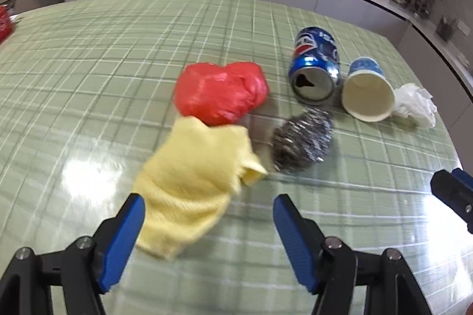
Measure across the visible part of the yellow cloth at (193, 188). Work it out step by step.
Real size ≈ 6.7 cm
Edges: (156, 151), (220, 216)
Apparent size = √((220 − 156)² + (216 − 151)²) = 91 px
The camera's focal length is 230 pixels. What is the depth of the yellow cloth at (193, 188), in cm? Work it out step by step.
Depth = focal length × real size ÷ apparent size = 230 × 6.7 ÷ 91 = 16.9 cm
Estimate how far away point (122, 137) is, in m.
0.215
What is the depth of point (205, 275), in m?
0.145
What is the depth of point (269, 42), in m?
0.336
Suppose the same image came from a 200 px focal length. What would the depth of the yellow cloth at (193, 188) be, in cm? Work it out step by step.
Depth = focal length × real size ÷ apparent size = 200 × 6.7 ÷ 91 = 14.7 cm
